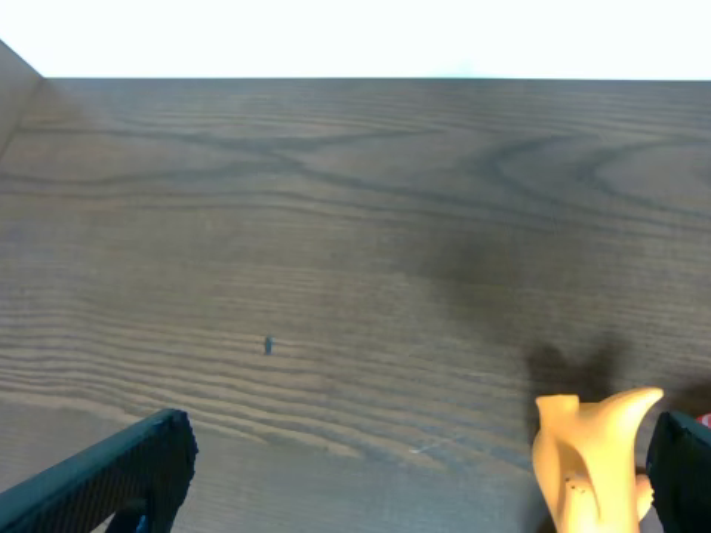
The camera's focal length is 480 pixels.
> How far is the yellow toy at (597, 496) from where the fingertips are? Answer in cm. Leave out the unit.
20.8
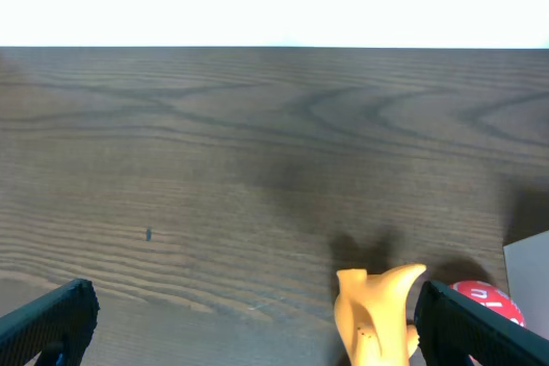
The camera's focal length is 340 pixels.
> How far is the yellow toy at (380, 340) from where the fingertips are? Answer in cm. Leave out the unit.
21.0
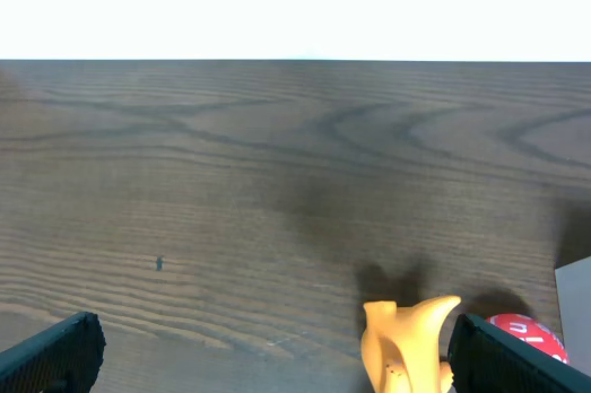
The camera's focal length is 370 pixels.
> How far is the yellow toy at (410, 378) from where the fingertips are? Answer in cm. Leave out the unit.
21.0
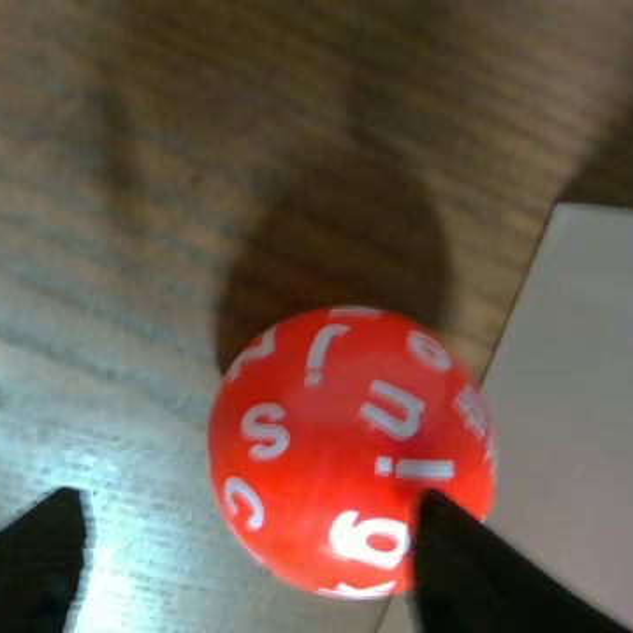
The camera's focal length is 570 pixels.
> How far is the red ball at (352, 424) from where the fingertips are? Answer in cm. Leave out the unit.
2.7
